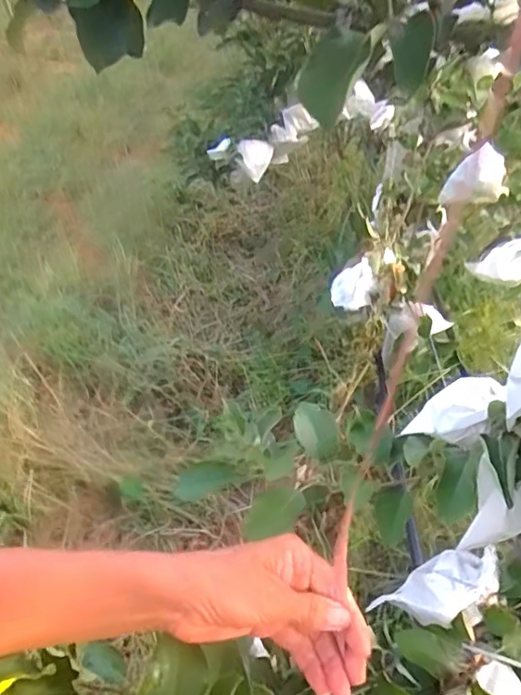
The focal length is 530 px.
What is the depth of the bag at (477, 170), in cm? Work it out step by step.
Edge pixels: (440, 192), (508, 191)
Real size ≈ 13.6 cm
Size in the image = √((508 - 440)² + (192 - 191)²) = 68 px
Distance from the camera = focal length × real size / size in the image = 530 × 13.6 / 68 = 106.0 cm
